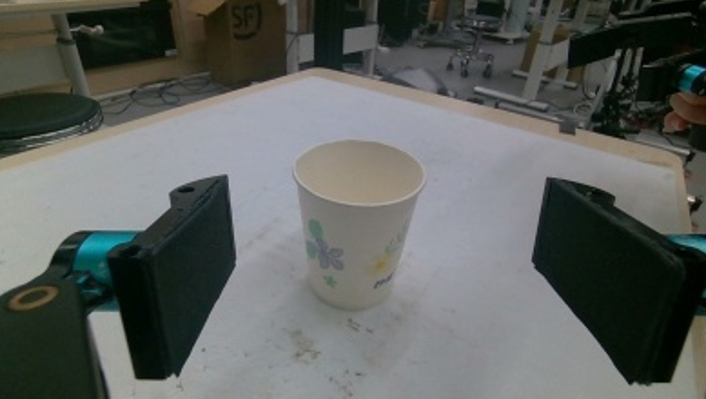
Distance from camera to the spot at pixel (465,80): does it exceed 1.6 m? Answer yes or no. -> yes
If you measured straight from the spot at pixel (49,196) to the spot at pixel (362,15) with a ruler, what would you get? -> approx. 2.79 m
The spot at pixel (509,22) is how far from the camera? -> approx. 4.31 m
